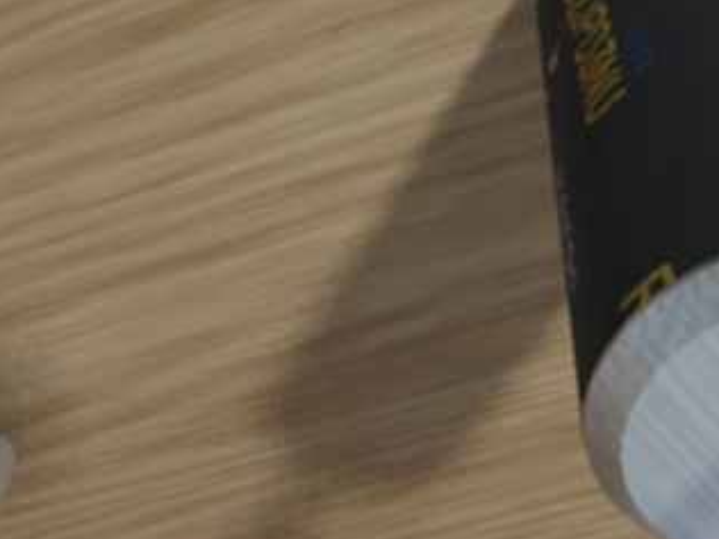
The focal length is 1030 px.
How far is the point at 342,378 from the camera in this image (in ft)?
0.964

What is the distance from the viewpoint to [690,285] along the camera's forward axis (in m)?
0.105

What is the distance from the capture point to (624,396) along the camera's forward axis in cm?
11.2

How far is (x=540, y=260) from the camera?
0.864 ft

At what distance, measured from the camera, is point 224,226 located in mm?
267

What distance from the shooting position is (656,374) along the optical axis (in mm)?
108

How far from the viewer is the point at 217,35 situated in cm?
23.6

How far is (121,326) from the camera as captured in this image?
0.949 ft
